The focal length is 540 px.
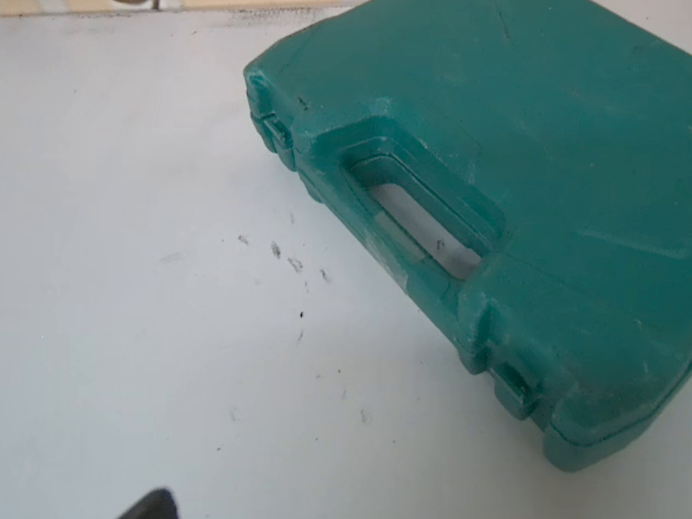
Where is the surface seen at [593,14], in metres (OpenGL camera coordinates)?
(0.138, 0.128, -0.273)

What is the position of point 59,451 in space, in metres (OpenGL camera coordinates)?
(-0.110, -0.070, -0.247)

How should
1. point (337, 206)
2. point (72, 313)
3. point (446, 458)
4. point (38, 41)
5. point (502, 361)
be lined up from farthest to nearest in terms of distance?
point (38, 41) > point (72, 313) > point (337, 206) > point (446, 458) > point (502, 361)

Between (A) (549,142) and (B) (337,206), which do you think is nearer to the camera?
(A) (549,142)

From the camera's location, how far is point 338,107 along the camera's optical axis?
10.08 inches

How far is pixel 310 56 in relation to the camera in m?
0.28

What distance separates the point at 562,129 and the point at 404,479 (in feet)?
0.50

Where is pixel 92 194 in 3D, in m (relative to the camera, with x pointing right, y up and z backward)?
(-0.137, 0.036, -0.330)

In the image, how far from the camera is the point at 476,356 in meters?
0.20

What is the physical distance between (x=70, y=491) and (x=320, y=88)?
18.7 cm

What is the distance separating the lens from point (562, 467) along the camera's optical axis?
0.19 meters

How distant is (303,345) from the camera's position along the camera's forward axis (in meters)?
0.25

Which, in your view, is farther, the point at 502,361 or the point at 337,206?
the point at 337,206

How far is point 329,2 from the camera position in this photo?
44.6cm

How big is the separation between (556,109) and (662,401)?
0.426 feet

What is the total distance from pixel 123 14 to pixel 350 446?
39.5 cm

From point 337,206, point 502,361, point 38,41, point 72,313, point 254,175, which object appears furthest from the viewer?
point 38,41

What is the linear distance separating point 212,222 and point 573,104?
194 mm

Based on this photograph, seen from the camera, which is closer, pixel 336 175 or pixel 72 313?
pixel 336 175

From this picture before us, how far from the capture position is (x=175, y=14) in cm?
43.3

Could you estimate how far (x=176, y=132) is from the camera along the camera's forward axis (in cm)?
35.1

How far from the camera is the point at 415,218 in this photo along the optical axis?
27.3cm

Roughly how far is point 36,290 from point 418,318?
0.615 ft
